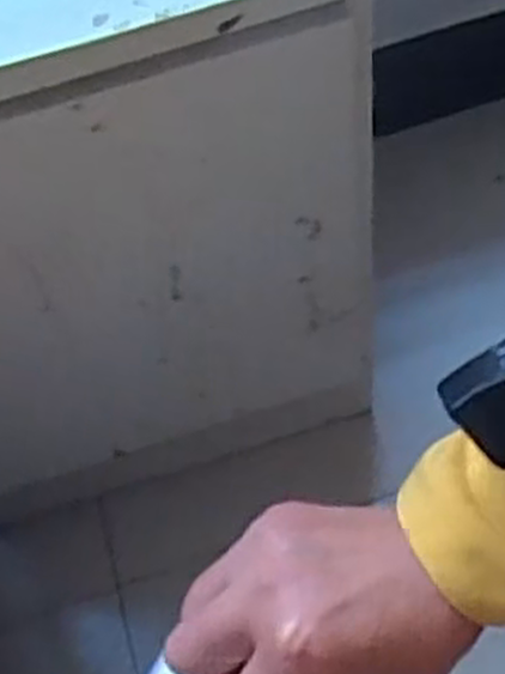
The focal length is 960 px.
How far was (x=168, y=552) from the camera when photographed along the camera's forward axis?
2.880 feet

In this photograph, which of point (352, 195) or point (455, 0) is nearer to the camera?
point (352, 195)

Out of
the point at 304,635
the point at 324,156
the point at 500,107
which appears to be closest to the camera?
the point at 304,635

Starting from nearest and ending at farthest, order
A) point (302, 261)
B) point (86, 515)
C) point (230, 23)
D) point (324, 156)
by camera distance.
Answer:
point (230, 23), point (324, 156), point (302, 261), point (86, 515)

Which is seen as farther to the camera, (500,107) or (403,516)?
(500,107)

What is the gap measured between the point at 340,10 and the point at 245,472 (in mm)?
506

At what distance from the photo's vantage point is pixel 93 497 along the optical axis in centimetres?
88.8

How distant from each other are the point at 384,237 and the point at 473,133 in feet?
0.60

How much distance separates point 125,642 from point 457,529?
0.53 meters

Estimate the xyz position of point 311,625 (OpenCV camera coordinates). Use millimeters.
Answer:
(20, 100, 341)

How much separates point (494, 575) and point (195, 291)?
1.100ft

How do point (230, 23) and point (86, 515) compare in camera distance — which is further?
point (86, 515)

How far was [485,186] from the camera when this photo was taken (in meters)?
1.08

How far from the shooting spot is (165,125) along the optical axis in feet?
1.73

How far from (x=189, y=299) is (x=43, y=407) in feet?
0.48

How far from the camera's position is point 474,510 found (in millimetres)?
354

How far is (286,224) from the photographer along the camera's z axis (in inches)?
24.66

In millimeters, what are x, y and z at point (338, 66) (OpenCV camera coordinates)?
(49, -154, 540)

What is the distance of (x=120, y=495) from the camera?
2.928ft

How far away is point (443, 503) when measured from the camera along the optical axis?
1.186 feet

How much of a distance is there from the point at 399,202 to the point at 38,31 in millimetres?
634

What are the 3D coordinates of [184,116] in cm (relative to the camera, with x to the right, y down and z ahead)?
(-3.8, -12.3, 52.8)

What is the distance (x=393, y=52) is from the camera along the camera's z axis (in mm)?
1007
